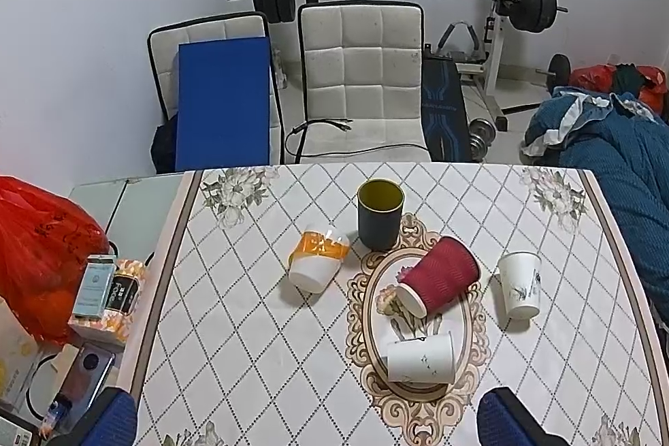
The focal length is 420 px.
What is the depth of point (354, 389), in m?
0.56
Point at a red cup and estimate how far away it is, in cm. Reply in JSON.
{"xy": [439, 276], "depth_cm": 57.8}
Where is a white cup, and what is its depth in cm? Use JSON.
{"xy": [419, 361], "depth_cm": 51.5}
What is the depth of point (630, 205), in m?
1.18
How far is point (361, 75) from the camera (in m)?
1.29
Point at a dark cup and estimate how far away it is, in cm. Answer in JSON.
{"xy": [380, 214], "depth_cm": 60.8}
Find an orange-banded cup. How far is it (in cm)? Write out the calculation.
Position in the image: (317, 260)
Edge pixels: (298, 289), (332, 230)
Size in the image = sqrt((332 - 298)^2 + (289 - 230)^2) = 68 px
Real size ≈ 10.3 cm
Distance from the camera = focal length * real size / size in the image = 420 * 10.3 / 68 = 63.6 cm
